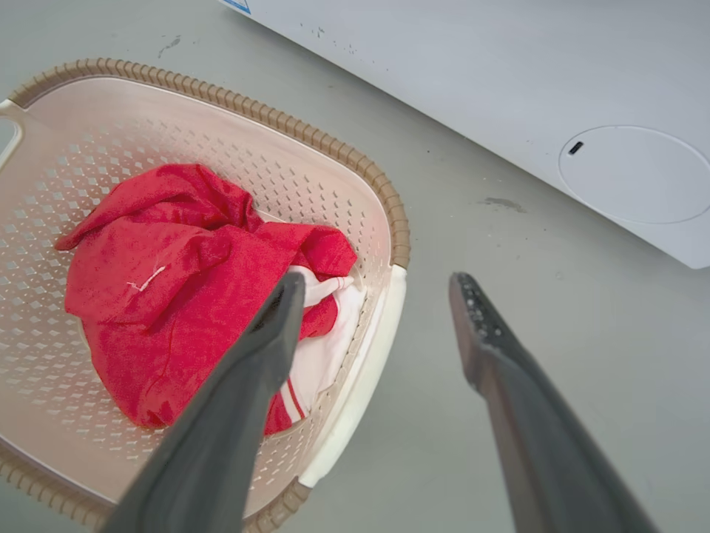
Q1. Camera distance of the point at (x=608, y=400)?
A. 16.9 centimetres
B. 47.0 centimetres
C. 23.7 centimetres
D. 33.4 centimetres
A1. D.

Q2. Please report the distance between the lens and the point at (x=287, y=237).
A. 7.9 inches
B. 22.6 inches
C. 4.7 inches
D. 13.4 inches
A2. D.

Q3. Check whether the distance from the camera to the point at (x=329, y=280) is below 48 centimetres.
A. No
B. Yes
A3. B.

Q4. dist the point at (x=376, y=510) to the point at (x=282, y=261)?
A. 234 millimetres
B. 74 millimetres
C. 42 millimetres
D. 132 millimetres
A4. A.

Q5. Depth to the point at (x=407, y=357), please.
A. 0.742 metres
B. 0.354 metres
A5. B.

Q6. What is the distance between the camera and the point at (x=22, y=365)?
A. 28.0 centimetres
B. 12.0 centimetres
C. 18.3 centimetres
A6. A.

